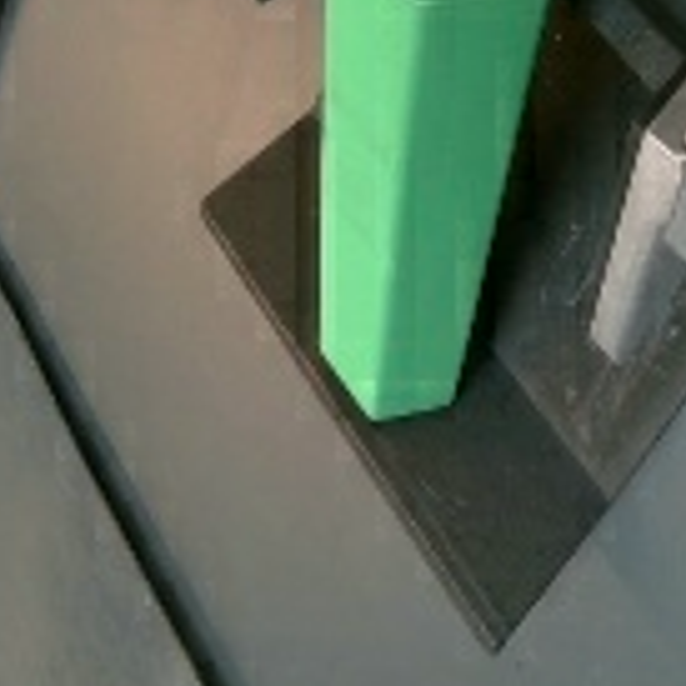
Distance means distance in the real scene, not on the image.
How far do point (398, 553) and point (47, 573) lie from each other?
5.60 inches

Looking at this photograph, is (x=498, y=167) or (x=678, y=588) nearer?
(x=498, y=167)

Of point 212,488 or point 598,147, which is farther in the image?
point 212,488

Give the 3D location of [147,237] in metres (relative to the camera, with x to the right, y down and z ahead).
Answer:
(-0.072, -0.029, 0.293)

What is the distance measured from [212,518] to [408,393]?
0.124 m

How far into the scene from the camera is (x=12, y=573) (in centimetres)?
30.6

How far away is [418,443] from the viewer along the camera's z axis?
0.648 feet

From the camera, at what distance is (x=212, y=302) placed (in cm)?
27.7

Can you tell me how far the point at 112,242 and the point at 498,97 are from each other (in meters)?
0.212

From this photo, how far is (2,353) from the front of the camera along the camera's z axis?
1.098 ft

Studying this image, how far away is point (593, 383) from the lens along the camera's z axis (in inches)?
7.49

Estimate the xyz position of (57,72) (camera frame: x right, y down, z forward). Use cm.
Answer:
(-11.4, -8.1, 31.5)

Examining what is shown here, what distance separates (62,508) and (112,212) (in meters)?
0.087

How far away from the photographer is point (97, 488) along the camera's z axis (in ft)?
1.032

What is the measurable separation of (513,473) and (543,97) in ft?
0.232

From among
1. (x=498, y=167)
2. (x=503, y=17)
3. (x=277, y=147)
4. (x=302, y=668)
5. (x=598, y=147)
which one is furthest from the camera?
(x=302, y=668)

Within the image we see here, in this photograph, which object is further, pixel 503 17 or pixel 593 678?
pixel 593 678

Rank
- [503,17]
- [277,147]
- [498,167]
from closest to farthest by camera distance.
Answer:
1. [503,17]
2. [498,167]
3. [277,147]

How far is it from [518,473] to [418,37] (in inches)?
4.11

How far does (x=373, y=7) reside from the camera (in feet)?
0.391

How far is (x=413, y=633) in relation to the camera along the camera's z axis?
0.241 meters

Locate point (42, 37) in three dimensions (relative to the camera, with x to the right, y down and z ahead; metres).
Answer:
(-0.121, -0.093, 0.318)

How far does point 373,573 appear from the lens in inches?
9.77
